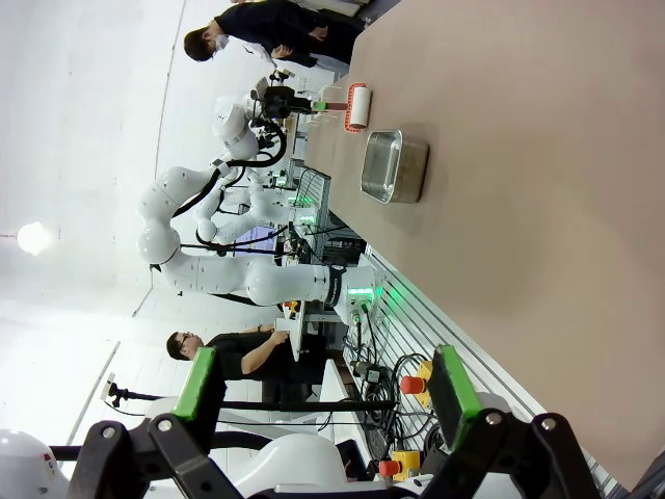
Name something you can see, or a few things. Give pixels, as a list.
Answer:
- pan (394, 165)

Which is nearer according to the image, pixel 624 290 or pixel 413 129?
pixel 624 290

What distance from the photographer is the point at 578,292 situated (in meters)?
0.29

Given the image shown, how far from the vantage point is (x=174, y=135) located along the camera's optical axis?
153.30 inches

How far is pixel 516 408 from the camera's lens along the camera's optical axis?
51.9cm

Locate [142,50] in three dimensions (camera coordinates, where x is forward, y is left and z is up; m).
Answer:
(3.502, 2.207, 2.383)

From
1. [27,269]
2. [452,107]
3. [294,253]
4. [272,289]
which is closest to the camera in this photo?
[452,107]

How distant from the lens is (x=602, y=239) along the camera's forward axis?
273 millimetres

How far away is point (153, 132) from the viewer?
12.530 ft

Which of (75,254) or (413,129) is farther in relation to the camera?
(75,254)

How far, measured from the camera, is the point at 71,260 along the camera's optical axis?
3.97 meters

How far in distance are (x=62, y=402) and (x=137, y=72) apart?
11.869 ft

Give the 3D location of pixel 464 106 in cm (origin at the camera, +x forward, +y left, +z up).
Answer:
(50.1, -19.3, 22.1)

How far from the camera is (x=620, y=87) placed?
0.793ft

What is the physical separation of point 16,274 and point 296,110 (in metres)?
5.16

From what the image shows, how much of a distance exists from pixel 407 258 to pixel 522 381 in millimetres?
338

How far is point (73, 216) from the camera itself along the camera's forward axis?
12.619 feet

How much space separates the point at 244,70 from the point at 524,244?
424.7 cm
